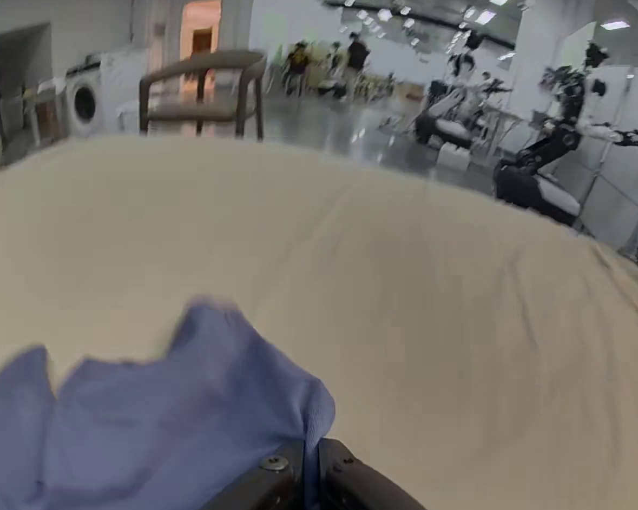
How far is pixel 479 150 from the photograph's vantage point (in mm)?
3537

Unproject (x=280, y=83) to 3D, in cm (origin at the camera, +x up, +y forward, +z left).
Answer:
(386.8, 627.0, 83.3)

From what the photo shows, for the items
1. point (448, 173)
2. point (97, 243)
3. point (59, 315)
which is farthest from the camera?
point (448, 173)

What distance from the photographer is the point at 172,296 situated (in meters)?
0.253

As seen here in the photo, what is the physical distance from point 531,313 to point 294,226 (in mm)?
303

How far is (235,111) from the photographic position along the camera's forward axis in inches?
51.10

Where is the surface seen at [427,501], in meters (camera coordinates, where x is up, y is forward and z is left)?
(-0.144, 0.134, -0.067)

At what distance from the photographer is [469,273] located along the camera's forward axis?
34.3 cm

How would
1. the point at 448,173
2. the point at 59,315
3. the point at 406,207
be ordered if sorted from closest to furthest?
the point at 59,315, the point at 406,207, the point at 448,173

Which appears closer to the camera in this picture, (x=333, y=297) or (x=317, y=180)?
(x=333, y=297)

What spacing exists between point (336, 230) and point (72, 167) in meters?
0.635

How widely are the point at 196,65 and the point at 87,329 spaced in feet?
5.990

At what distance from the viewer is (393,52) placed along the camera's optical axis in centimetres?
591.9

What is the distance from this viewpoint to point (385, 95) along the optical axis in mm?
6473

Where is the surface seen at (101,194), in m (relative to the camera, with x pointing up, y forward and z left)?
(0.113, 0.419, 0.349)

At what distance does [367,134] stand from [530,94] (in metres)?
3.289

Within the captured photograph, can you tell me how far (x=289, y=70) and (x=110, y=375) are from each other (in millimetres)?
6987

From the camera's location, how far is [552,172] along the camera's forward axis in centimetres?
311.6

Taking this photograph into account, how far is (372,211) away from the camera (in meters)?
0.441

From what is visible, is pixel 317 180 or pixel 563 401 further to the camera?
pixel 317 180

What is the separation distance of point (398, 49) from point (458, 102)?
3852mm

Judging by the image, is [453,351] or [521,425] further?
[453,351]

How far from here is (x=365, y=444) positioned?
165mm
